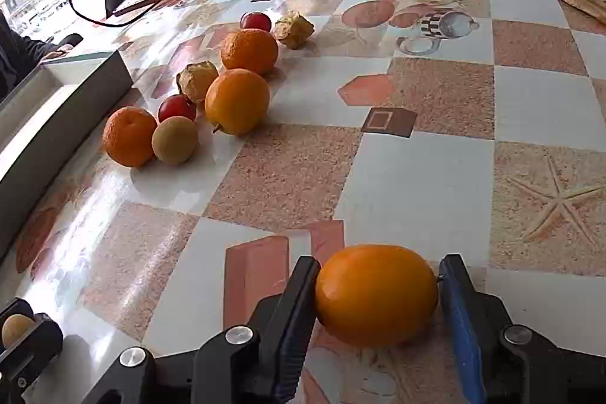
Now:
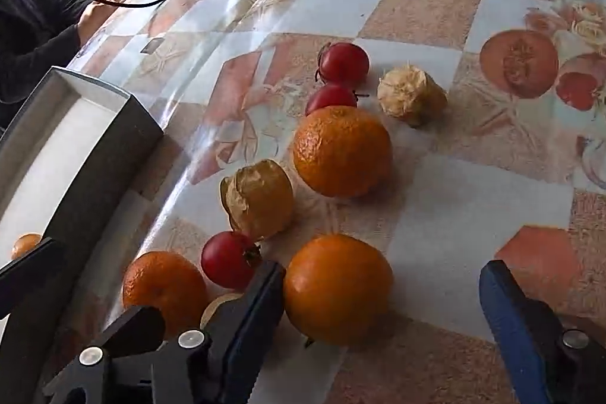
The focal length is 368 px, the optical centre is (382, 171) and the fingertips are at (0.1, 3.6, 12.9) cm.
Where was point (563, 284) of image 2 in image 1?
[382, 96]
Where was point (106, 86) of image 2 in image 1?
[91, 57]
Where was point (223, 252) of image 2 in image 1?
[173, 103]
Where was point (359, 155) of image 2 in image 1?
[255, 47]
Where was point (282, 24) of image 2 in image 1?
[219, 20]
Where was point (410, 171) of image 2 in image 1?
[290, 66]
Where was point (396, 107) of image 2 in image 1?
[282, 32]
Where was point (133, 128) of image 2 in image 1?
[113, 74]
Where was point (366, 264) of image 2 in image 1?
[252, 77]
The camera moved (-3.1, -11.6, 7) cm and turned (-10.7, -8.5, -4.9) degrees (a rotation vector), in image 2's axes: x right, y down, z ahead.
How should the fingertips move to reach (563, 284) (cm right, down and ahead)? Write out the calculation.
In image 1: (382, 96)
Lens distortion: large, but it mostly cancels out here
Corrected for the turn = (382, 96) rotated by (10.7, 8.5, 4.9) degrees = (449, 22)
Disparity in y = 22 - 284 = -262 px
Pixels from centre = 22 - 171 = -149 px
Depth = (focal length * move down - pixels from centre * move ahead) / disparity = (368 * (-11.6) - (-149) * 7) / (-262) = (-4268.8 - (-1043)) / (-262) = -3225.8 / (-262) = 12.3 cm
Right of the camera: about 6.9 cm
Down from the camera: about 4.3 cm
Offset = (right, down, depth) - fingertips = (6.9, 4.3, 12.3) - (0.1, 3.6, 12.9) = (6.8, 0.7, -0.6) cm
Between the fingers? no
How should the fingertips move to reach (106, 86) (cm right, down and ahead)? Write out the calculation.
In image 1: (91, 57)
Lens distortion: too large to triangulate
Depth by eye: about 18.6 cm
Right of the camera: about -18.1 cm
Down from the camera: about -5.6 cm
Offset = (right, down, depth) - fingertips = (-18.1, -5.6, 18.6) - (0.1, 3.6, 12.9) = (-18.2, -9.2, 5.7) cm
Between the fingers? no
